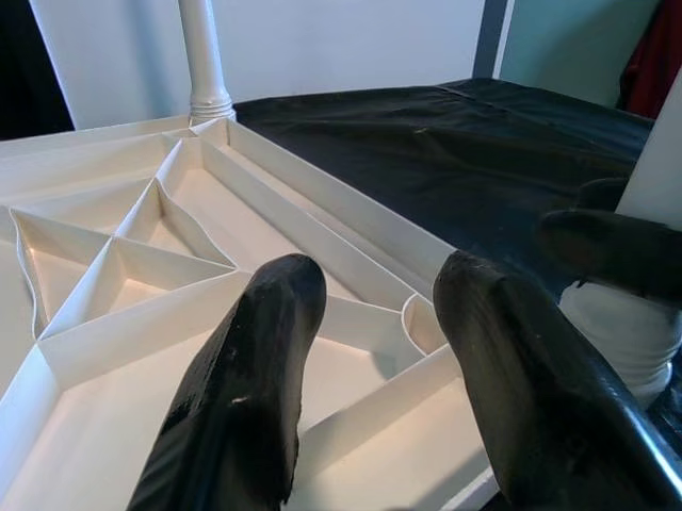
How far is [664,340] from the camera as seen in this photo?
0.18 meters

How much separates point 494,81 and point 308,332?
34.84 inches

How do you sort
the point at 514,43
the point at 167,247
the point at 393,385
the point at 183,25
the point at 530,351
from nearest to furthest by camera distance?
the point at 530,351
the point at 393,385
the point at 167,247
the point at 183,25
the point at 514,43

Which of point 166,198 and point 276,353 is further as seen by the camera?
point 166,198

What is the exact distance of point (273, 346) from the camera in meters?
0.07

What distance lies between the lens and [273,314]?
73 mm

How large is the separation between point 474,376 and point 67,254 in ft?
0.80

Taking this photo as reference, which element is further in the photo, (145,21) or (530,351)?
(145,21)

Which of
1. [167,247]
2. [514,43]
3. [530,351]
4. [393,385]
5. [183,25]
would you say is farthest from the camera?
[514,43]

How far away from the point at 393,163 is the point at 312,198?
0.482 ft

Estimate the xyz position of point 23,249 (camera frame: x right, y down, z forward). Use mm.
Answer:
(-183, -1, 243)

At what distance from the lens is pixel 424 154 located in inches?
19.22

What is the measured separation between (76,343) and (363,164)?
33.4 centimetres

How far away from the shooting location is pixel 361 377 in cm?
18.3

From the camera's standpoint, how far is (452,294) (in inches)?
3.72

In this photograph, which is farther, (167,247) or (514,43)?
(514,43)

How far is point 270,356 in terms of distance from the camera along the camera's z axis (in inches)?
2.60

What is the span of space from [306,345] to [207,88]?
420 mm

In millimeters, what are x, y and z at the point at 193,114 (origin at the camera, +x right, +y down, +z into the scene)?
(-158, -142, 447)

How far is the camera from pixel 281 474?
0.07 metres

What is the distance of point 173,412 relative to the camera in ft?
0.20

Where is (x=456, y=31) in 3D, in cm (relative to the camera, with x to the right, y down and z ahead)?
(21.5, -43.3, 84.9)

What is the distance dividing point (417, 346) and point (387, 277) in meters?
0.05
